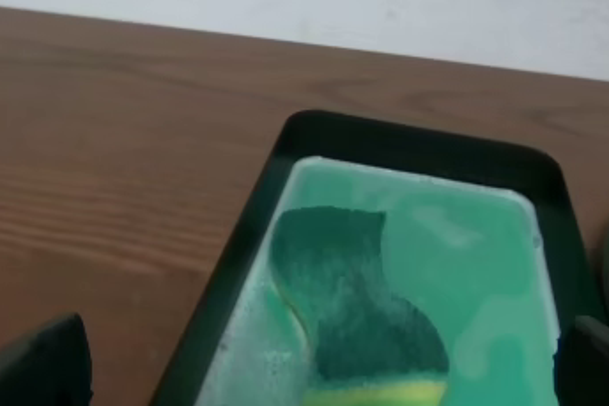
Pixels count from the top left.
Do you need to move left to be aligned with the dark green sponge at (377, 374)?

No

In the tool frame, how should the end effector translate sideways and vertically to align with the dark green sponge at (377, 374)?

Right 23 mm, down 122 mm

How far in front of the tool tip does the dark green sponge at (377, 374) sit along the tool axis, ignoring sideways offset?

103 mm

